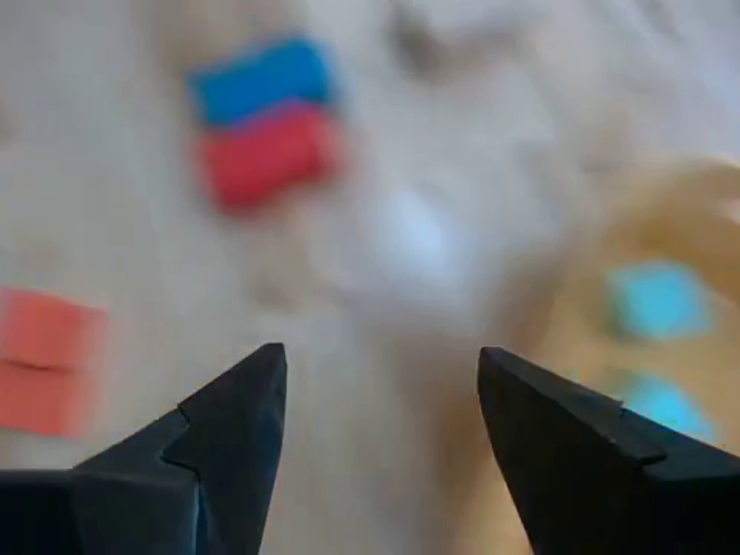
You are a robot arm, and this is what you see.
Input: Does a band rising from the image's bottom edge touch the teal block located at <659, 295> before it touches the red block located at <275, 153>?
Output: Yes
Input: Once the picture is given a quarter turn to the left, is the red block located at <275, 153> positioned higher or lower than the teal block located at <659, 295>?
Output: Lower
Input: To crop this photo so the red block located at <275, 153> is cut out but the teal block located at <659, 295> stays in, which side should be trimmed: right or left?
Output: Left
